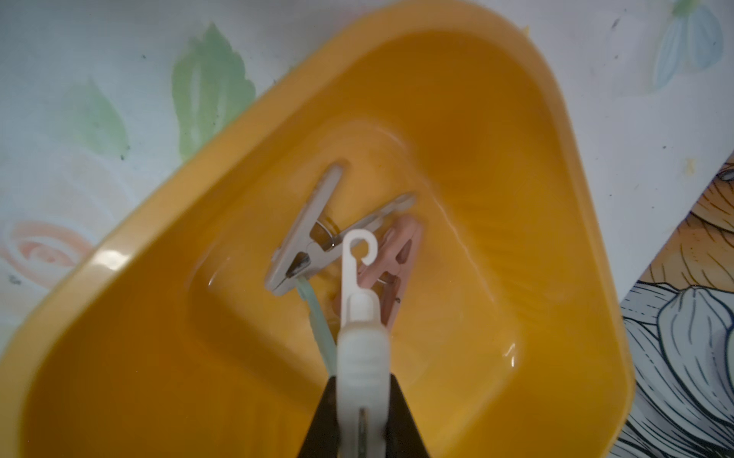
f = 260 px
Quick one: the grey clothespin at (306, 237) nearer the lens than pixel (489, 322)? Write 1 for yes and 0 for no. 1
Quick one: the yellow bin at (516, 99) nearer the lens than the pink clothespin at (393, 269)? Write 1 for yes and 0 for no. 1
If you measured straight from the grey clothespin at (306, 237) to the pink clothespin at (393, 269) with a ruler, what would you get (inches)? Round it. 2 inches
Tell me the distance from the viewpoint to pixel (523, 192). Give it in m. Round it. 0.10 meters
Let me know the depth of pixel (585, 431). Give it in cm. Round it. 15 centimeters
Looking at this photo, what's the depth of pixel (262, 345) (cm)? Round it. 13 centimeters
